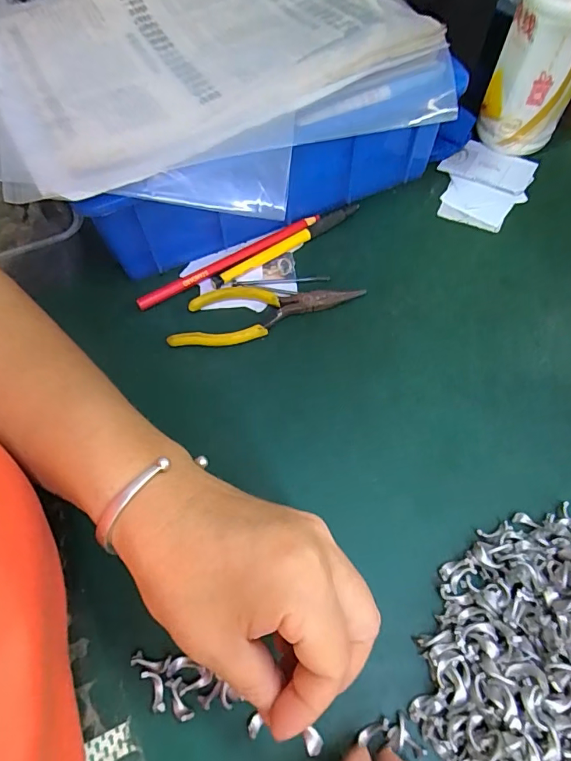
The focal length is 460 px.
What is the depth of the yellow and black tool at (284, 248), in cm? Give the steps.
Edges: (214, 286), (357, 204)
Physical size parallel to the image plane ~ 13.3 cm
Size in pixels = sqrt((357 - 214)**2 + (286 - 204)**2) = 165 px
Distance = focal length * physical size / size in pixels = 460 * 13.3 / 165 = 37.1 cm
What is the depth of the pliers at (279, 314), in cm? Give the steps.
Edges: (190, 310), (365, 290)
Physical size parallel to the image plane ~ 13.0 cm
Size in pixels = sqrt((365 - 190)**2 + (310 - 290)**2) = 176 px
Distance = focal length * physical size / size in pixels = 460 * 13.0 / 176 = 34.0 cm
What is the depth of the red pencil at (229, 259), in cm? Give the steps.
Edges: (137, 307), (318, 216)
Physical size parallel to the image plane ~ 16.0 cm
Size in pixels = sqrt((318 - 137)**2 + (307 - 216)**2) = 203 px
Distance = focal length * physical size / size in pixels = 460 * 16.0 / 203 = 36.3 cm
